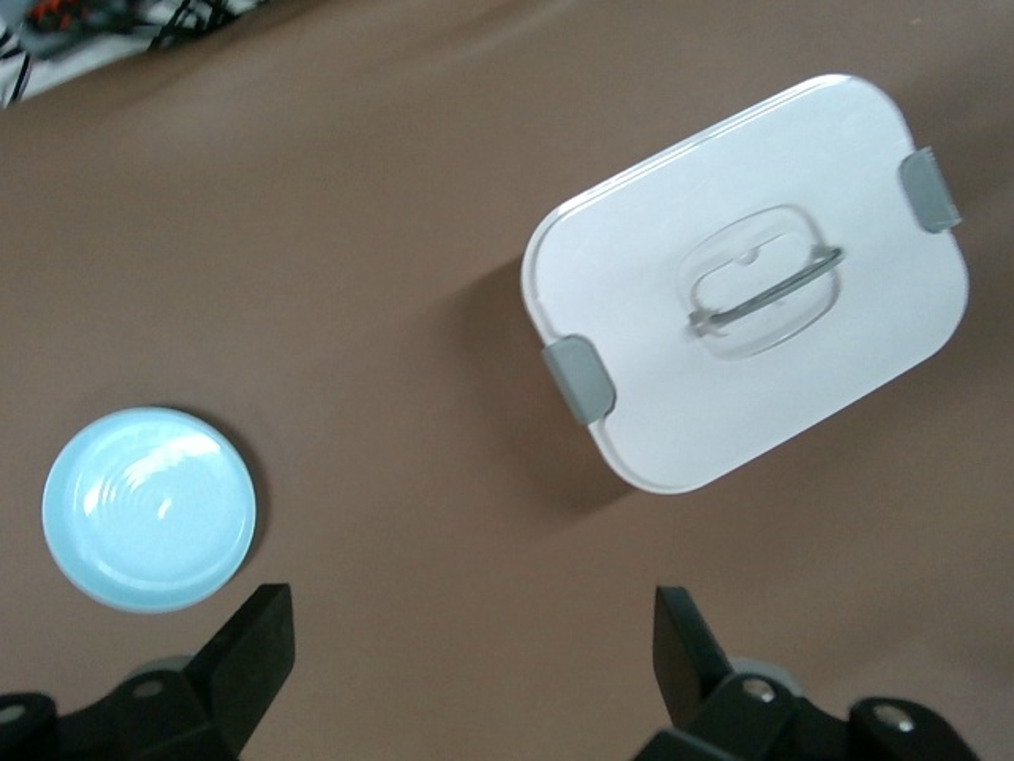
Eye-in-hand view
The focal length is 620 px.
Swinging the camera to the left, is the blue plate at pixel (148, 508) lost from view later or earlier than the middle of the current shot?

later

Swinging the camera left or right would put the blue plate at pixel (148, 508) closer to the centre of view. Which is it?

left

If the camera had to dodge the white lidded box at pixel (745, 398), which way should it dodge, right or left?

left

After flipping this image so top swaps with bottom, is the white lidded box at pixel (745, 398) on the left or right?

right

